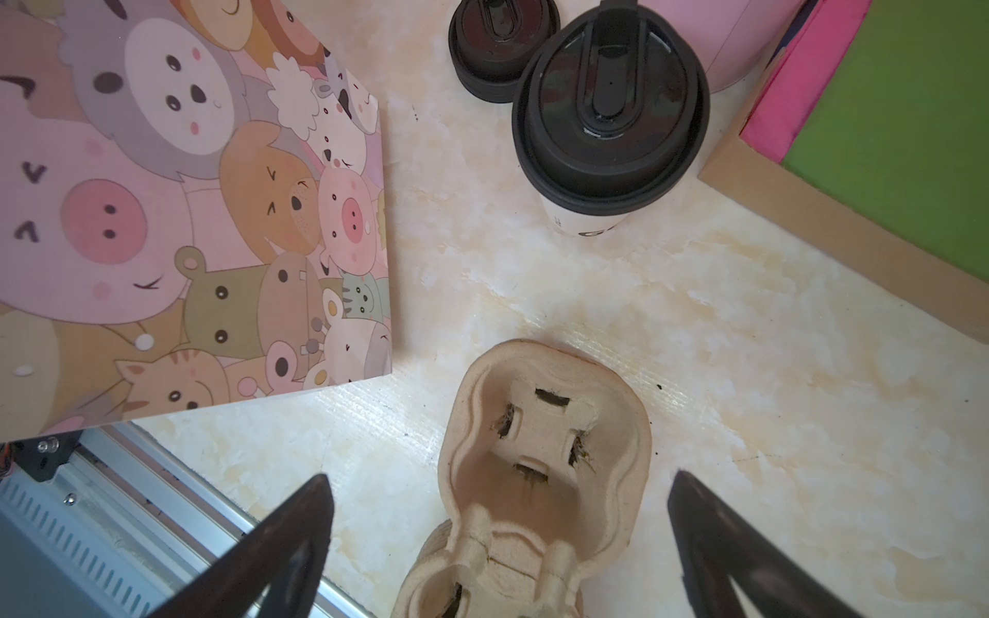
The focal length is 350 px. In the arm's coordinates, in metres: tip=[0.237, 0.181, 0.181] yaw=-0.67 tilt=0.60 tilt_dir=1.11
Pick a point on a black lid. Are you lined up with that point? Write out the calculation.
Black lid: at (613, 97)
Where the gripper would land, going straight down: (527, 406)
Gap right in the picture: about 0.042 m
Gap up in the picture: about 0.138 m
Picture right, in the arm's axes = (cos(yaw), sin(yaw)) = (cos(-0.67), sin(-0.67)) = (0.784, -0.621)
Picture up, in the arm's axes = (-sin(yaw), cos(yaw)) = (0.621, 0.784)
Move = gap right * picture right + gap up * picture up = 0.042 * (0.784, -0.621) + 0.138 * (0.621, 0.784) = (0.119, 0.082) m
Goal = tip + move = (0.237, 0.181) + (0.119, 0.082) = (0.356, 0.263) m
Length of the move = sqrt(0.119^2 + 0.082^2) = 0.145 m
Lined up (within 0.02 m)? 0.145 >= 0.02, so no
